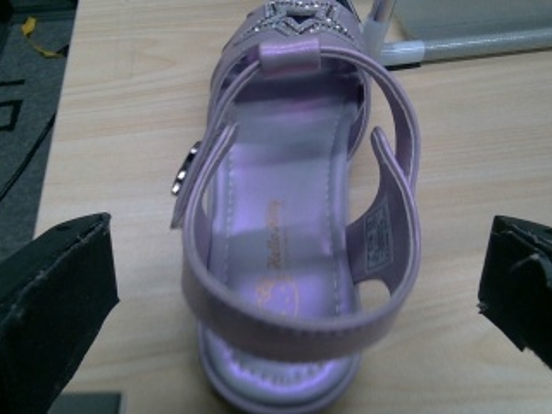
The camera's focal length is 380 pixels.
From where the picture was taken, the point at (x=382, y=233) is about 11 centimeters away.
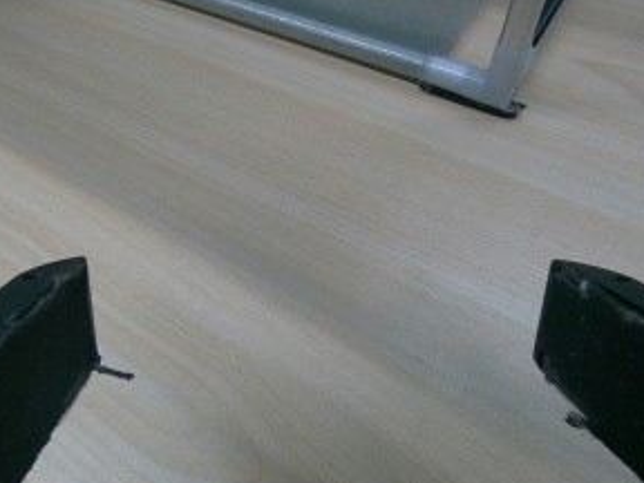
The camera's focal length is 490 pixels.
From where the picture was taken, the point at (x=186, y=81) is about 21 centimeters away.
